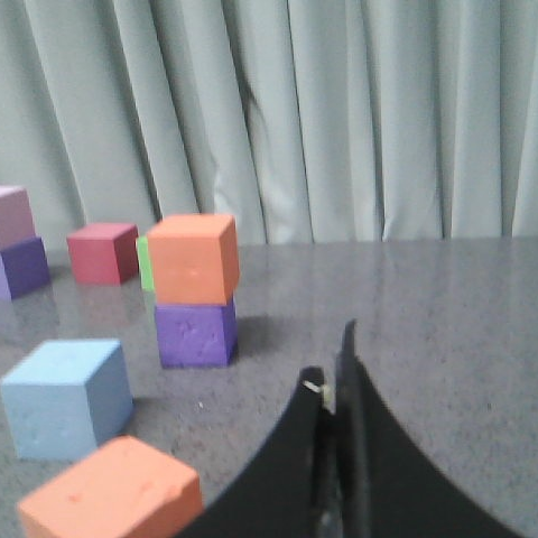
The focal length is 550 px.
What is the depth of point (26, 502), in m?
0.263
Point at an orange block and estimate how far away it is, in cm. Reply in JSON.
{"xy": [129, 490], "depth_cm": 26.9}
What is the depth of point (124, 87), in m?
0.764
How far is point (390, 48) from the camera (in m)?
0.713
